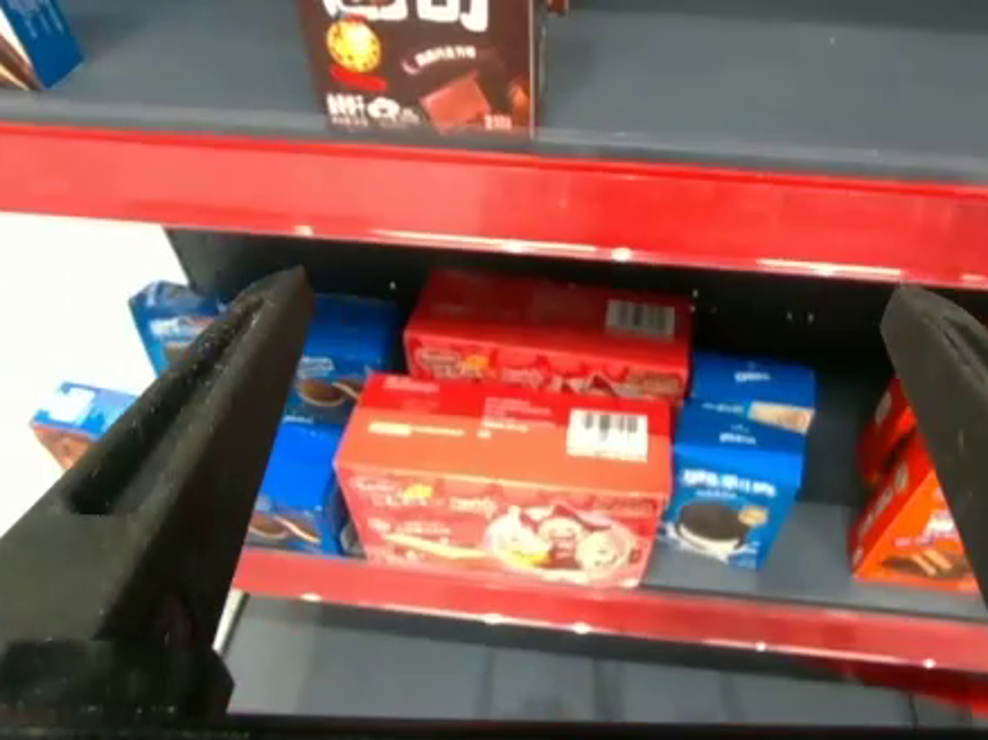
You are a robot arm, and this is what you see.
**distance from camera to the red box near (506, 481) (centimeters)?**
50.3 centimetres

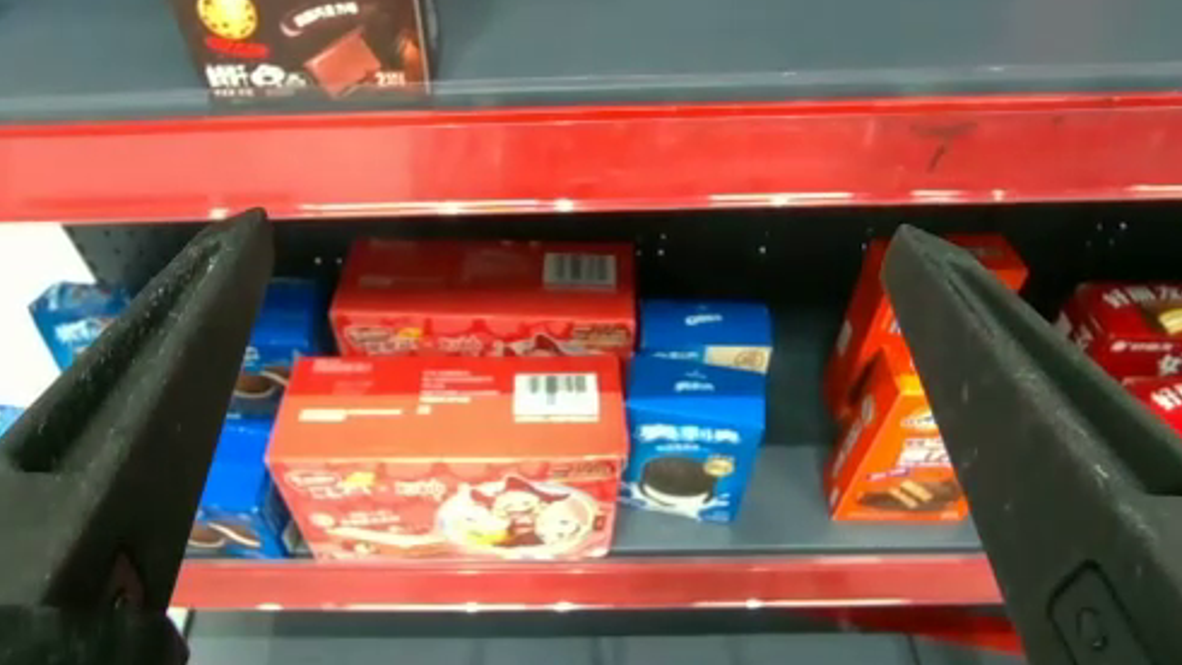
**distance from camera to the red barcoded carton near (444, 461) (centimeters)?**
50.1 centimetres

